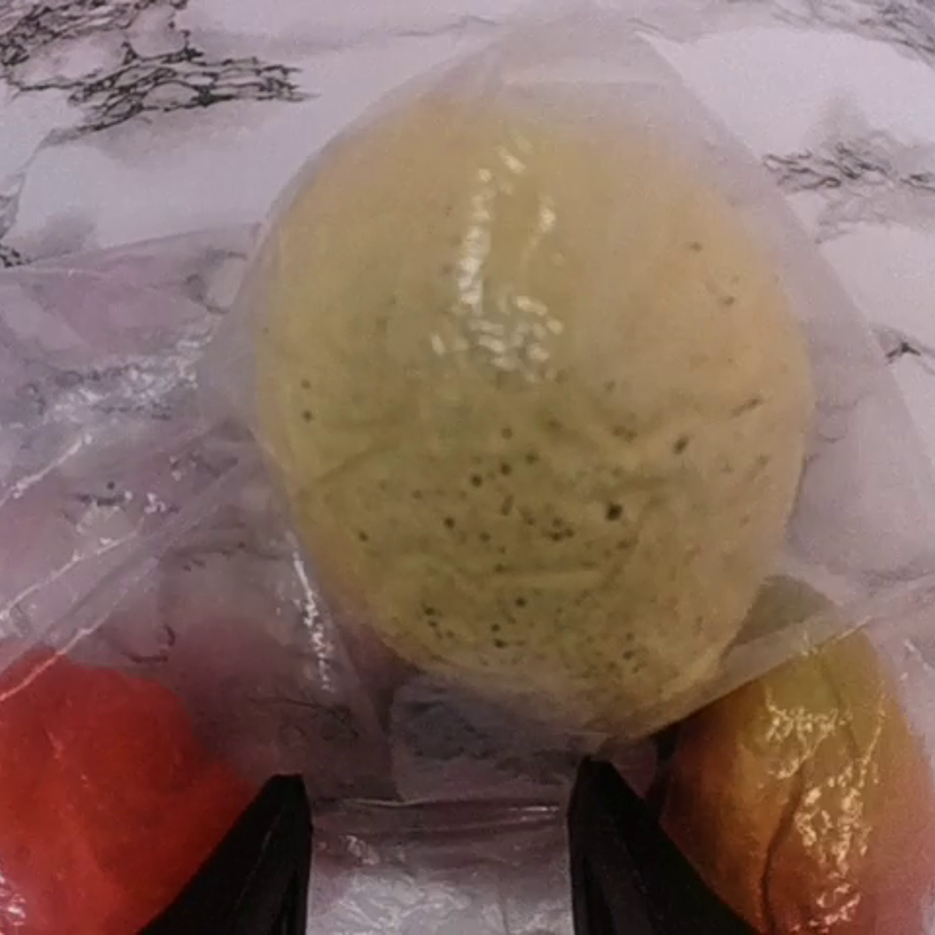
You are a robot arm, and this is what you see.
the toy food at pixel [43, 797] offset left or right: left by 5.8 centimetres
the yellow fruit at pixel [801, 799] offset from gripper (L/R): right by 4.8 centimetres
